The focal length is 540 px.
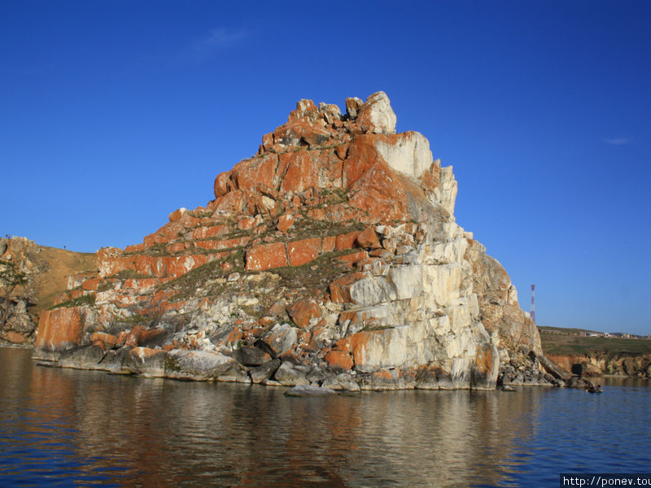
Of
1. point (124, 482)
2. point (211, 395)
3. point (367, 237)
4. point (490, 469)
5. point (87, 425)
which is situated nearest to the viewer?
point (124, 482)

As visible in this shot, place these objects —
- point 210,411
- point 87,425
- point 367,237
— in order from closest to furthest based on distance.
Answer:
point 87,425 → point 210,411 → point 367,237

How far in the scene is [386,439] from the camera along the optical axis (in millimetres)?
28782

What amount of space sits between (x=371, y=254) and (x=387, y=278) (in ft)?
21.2

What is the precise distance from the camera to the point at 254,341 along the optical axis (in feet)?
188

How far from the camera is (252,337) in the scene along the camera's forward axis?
57506 millimetres

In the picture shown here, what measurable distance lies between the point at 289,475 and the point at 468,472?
7909 millimetres

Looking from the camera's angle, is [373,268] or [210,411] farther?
[373,268]

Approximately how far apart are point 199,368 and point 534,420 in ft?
103

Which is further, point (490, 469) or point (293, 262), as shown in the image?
point (293, 262)

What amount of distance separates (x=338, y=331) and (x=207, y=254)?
25.5 m

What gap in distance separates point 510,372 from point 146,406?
54.8 meters

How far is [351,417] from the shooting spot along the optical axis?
116ft

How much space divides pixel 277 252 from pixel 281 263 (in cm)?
160

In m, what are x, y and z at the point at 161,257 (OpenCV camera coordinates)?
(-22.43, 1.85, 74.27)

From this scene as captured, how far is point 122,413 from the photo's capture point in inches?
1268

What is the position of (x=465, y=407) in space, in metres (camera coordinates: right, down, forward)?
(11.64, 13.61, 44.71)

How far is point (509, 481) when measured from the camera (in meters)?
21.8

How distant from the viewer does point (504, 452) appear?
27.7 meters

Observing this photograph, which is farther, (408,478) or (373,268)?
(373,268)

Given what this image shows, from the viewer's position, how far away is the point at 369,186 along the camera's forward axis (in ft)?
256

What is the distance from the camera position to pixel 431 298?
61.0 meters

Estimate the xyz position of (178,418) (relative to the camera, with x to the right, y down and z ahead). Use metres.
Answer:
(-8.54, 10.16, 31.55)
